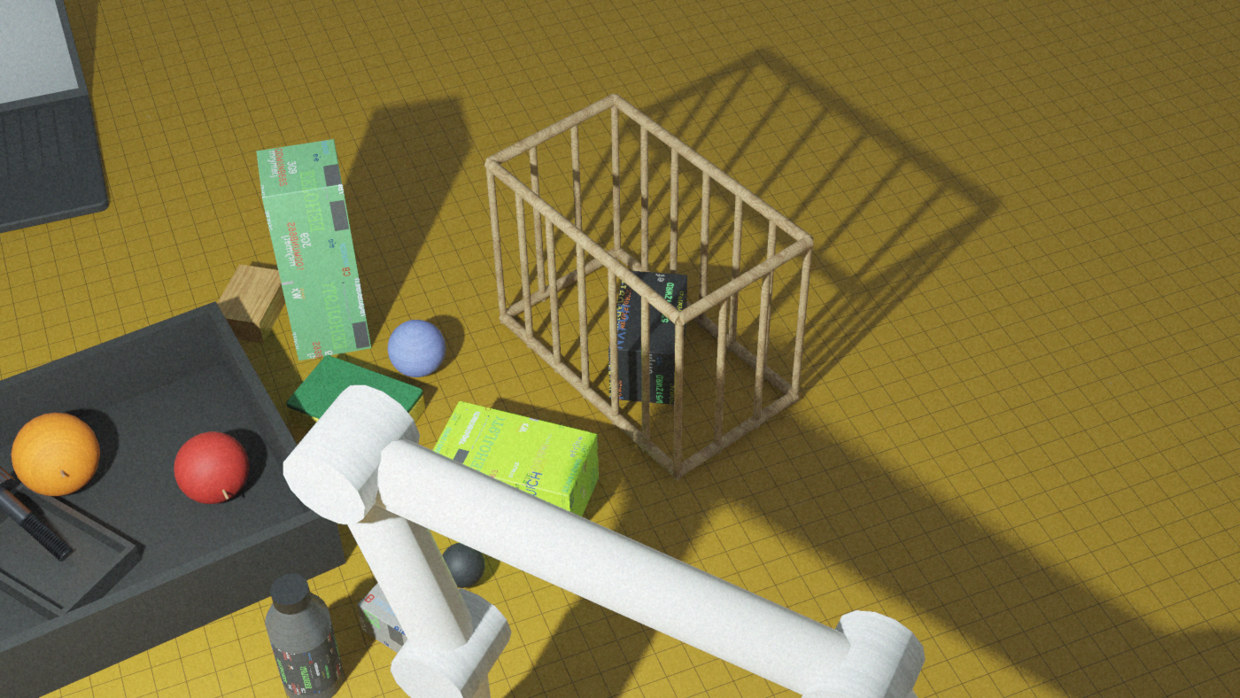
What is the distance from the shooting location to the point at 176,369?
1.600 metres

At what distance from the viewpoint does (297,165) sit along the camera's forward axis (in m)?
1.507

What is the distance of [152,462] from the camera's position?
5.039 ft

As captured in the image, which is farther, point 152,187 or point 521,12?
point 521,12

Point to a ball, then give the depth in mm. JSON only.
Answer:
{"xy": [416, 348], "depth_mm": 1572}

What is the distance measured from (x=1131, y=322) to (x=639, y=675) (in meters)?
0.650

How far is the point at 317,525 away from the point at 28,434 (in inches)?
11.20

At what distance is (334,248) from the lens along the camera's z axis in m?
1.537

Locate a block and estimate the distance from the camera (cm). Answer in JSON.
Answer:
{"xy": [252, 302], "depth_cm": 164.9}

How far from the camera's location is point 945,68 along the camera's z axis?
6.414 ft

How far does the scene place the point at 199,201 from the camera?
1803 millimetres

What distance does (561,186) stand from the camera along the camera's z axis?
71.36 inches

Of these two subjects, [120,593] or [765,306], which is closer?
[120,593]

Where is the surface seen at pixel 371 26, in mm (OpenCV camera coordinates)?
(-310, -403, 2033)

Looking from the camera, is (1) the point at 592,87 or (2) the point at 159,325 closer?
(2) the point at 159,325

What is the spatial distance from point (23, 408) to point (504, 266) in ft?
1.640

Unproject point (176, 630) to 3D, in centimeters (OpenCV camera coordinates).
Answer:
(-38.0, 24.1, 139.6)

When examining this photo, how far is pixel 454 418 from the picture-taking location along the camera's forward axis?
58.59 inches

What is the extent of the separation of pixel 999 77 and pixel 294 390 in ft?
3.016
